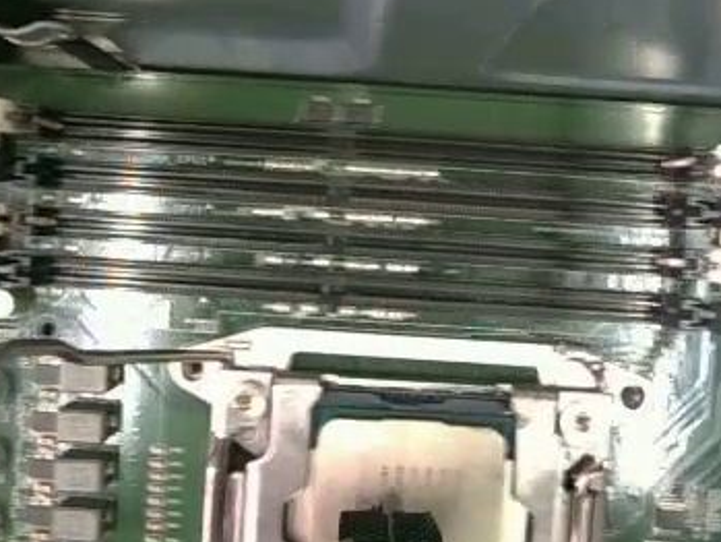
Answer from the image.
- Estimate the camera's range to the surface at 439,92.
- Roughly 17.6 centimeters
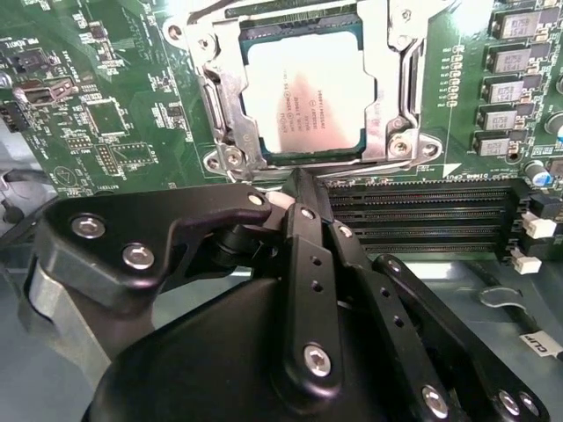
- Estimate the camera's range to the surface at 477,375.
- Roughly 8.2 centimeters
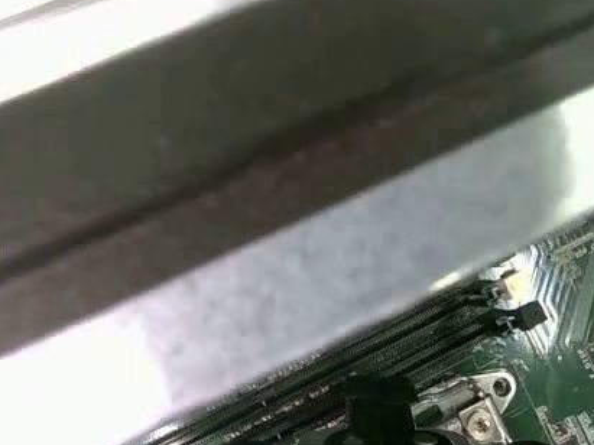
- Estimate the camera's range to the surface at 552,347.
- Roughly 18.2 centimeters
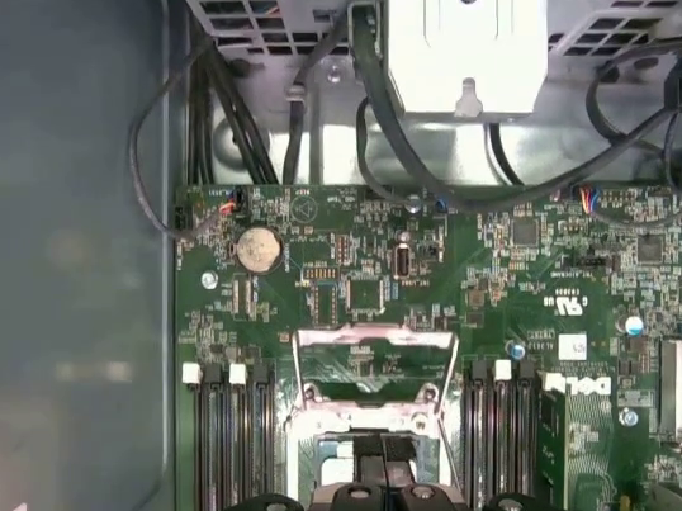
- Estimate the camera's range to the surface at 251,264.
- Roughly 23.2 centimeters
